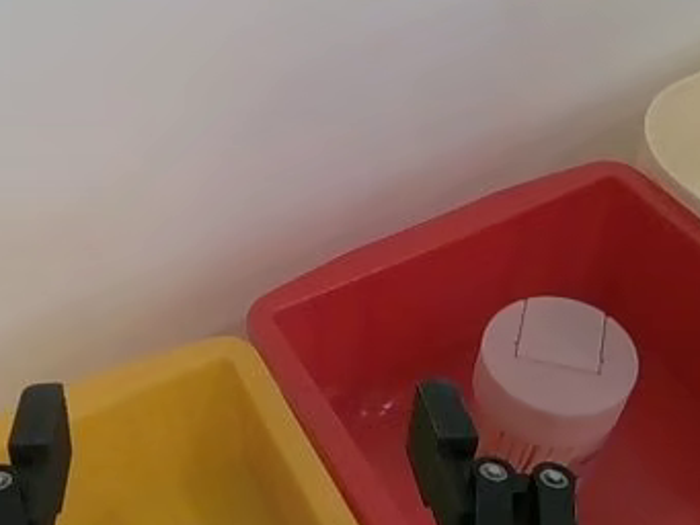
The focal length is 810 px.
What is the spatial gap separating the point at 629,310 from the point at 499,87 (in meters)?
0.117

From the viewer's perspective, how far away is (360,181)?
13.94 inches

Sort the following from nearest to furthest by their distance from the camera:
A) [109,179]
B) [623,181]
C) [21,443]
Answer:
[21,443] → [109,179] → [623,181]

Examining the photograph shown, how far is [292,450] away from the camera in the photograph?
0.898 ft

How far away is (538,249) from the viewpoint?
373 mm

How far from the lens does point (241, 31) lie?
0.278 metres

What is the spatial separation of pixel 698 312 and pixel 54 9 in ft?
0.900

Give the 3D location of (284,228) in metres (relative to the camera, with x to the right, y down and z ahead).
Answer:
(-0.028, -0.014, 0.341)

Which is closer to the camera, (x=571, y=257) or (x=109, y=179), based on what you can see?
(x=109, y=179)

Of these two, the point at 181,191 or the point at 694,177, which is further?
the point at 694,177

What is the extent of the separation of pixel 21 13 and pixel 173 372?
0.131 metres

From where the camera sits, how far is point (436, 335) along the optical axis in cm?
36.7

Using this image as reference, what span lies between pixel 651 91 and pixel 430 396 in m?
0.327

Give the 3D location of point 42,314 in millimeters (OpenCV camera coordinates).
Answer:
(-115, 19, 288)

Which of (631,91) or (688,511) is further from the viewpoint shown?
(631,91)

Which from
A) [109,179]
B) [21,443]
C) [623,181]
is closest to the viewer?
[21,443]

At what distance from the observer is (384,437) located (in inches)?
13.58

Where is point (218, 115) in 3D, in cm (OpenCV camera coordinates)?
(-4.7, -5.2, 29.1)

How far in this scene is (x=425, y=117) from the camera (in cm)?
35.7

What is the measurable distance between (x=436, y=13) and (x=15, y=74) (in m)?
0.166

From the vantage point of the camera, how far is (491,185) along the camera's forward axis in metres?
0.412

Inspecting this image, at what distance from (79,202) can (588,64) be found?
0.817ft

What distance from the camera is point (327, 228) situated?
35.8 cm
